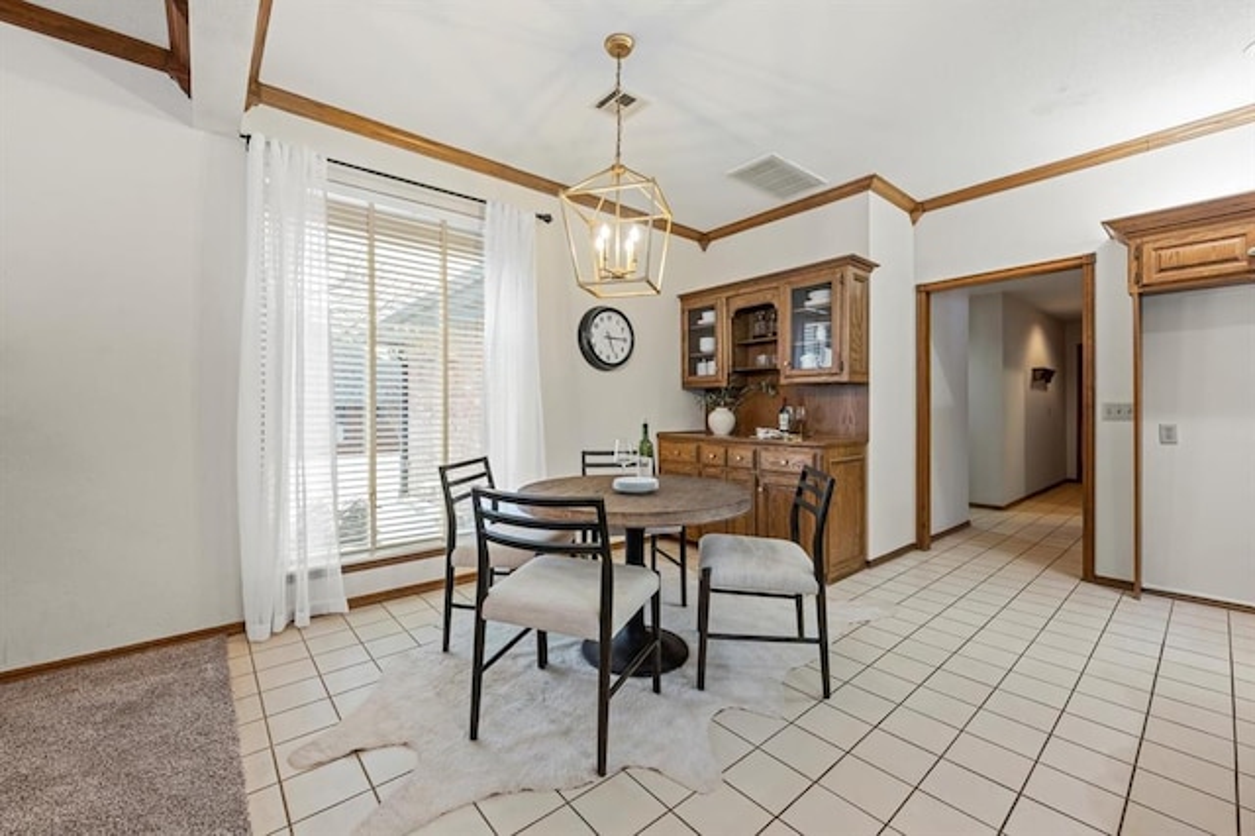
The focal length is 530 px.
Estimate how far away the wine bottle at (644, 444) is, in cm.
288.6
